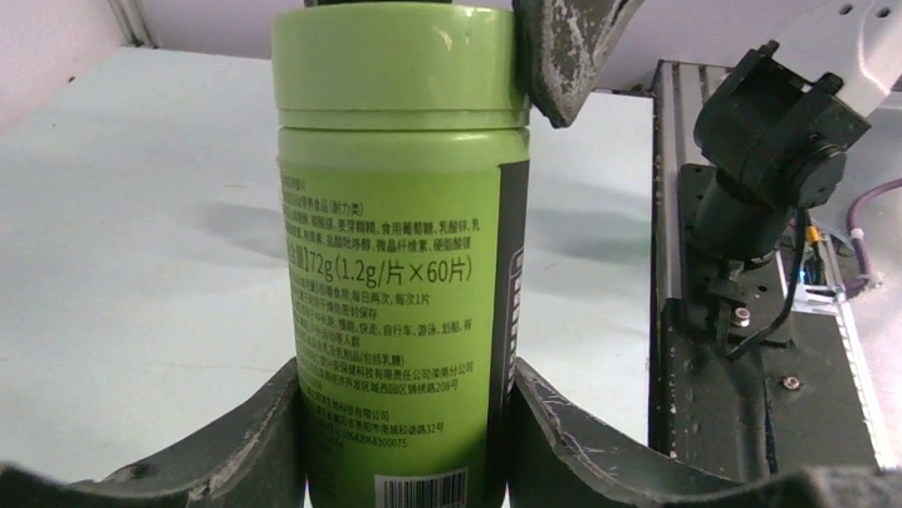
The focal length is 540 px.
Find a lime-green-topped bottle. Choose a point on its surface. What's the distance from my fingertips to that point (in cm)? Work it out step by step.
Where the fingertips would meet: pixel (415, 371), depth ≈ 14.9 cm
Lime-green-topped bottle: pixel (400, 99), depth ≈ 8.5 cm
Forward = object depth - fingertip depth = 8.5 - 14.9 = -6.4 cm
Right of the fingertips ≈ -0.2 cm
Down from the fingertips ≈ -5.1 cm
Straight-line distance = √(forward² + right² + down²) = √((-6.4)² + (-0.2)² + (-5.1)²) = 8.2 cm
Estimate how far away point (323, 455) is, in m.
0.114
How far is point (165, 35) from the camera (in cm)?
79.0
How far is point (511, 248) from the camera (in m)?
0.103
